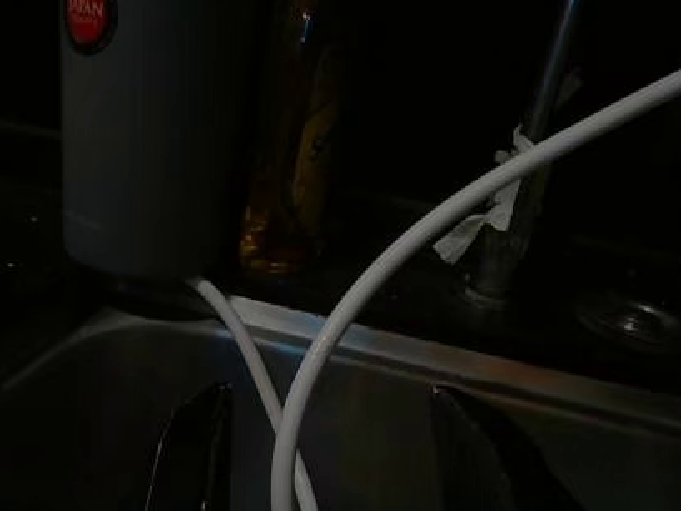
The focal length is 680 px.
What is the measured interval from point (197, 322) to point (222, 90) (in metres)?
0.149

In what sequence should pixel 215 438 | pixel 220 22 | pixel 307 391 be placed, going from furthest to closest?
pixel 220 22, pixel 307 391, pixel 215 438

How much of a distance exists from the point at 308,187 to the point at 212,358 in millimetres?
132

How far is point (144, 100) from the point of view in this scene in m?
0.382

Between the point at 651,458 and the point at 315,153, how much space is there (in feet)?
0.934

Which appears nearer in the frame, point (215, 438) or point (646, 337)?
point (215, 438)

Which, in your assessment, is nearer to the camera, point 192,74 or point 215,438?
point 215,438

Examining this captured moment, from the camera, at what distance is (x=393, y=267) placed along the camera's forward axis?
1.090 ft

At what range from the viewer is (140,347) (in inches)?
16.65

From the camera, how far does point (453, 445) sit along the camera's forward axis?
0.100m

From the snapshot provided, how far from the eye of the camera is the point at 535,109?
1.438 feet

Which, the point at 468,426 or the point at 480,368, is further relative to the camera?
the point at 480,368

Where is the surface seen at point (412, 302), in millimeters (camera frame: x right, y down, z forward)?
(49, 32, 469)

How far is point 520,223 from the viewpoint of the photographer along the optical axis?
418 mm

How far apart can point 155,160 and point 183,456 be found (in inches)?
13.29

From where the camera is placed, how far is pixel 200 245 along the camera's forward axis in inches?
17.11

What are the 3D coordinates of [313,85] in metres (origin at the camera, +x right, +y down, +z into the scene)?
(-0.018, -0.108, 0.434)

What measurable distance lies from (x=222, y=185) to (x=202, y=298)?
0.253ft

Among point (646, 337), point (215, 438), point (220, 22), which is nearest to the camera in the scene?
point (215, 438)

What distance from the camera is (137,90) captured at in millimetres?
379

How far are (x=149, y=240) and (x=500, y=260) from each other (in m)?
0.226

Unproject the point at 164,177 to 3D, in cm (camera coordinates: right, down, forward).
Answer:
(-10.7, -4.8, 40.2)

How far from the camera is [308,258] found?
1.585 ft
